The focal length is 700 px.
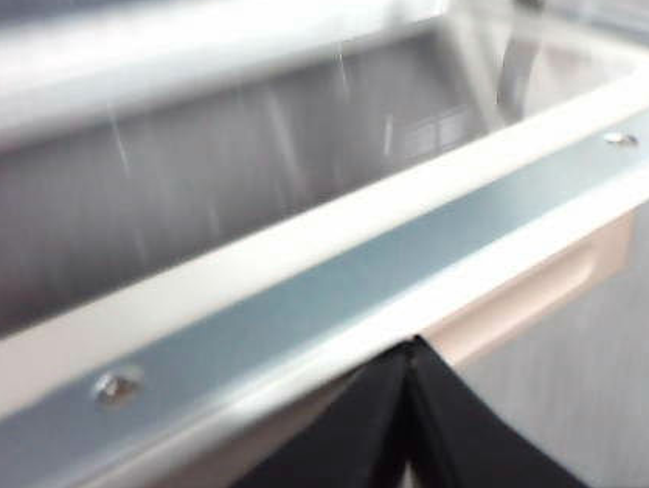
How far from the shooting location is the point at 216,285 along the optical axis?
0.131 metres

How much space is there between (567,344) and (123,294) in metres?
0.187

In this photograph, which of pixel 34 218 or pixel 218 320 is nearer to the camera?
pixel 218 320

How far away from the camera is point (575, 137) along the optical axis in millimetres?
162

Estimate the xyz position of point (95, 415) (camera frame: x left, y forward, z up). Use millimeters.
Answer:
(33, 110, -25)

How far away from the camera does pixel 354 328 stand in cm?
12.0

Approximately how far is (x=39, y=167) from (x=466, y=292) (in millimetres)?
182

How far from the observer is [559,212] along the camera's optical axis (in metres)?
0.138

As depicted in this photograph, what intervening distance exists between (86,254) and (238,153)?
2.57 inches

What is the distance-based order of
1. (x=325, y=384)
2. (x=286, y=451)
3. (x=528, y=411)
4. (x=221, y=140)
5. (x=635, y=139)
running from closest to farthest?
(x=286, y=451), (x=325, y=384), (x=635, y=139), (x=528, y=411), (x=221, y=140)

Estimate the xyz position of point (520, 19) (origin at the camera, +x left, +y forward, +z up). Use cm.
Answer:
(-8.2, 28.8, 9.5)

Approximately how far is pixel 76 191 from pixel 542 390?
0.179 meters

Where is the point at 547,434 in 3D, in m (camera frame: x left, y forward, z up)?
(-0.078, 0.244, -0.067)

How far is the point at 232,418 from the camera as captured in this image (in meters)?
0.110

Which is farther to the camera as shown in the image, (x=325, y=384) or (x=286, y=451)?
(x=325, y=384)

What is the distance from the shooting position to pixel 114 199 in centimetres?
25.4

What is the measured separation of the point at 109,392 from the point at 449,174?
0.082 meters

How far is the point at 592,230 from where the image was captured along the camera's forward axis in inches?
5.61

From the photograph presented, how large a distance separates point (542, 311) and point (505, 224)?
0.108 feet

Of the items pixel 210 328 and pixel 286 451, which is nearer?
pixel 286 451

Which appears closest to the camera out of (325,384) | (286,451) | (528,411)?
(286,451)

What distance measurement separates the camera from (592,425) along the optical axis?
0.249 meters

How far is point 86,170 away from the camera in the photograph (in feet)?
0.849
